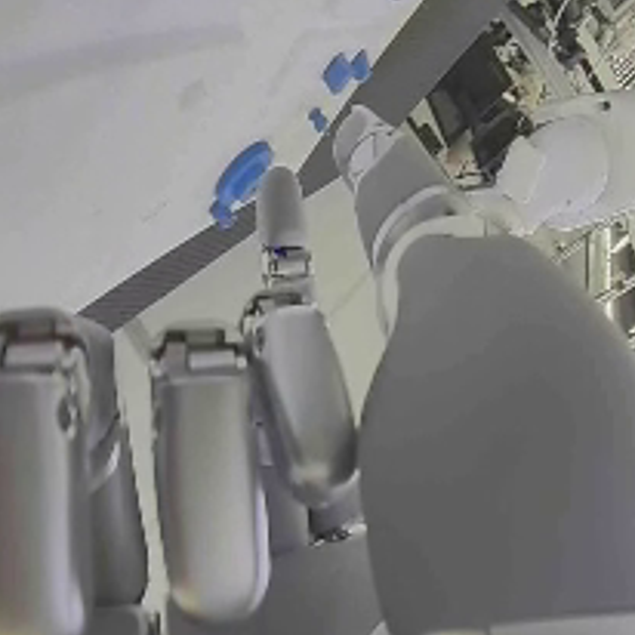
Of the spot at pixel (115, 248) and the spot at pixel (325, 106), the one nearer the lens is the spot at pixel (115, 248).
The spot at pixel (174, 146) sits 25.3 cm from the camera.
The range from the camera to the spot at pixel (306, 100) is 35.3 cm.
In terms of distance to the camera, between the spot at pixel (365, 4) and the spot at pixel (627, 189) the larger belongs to the spot at pixel (627, 189).
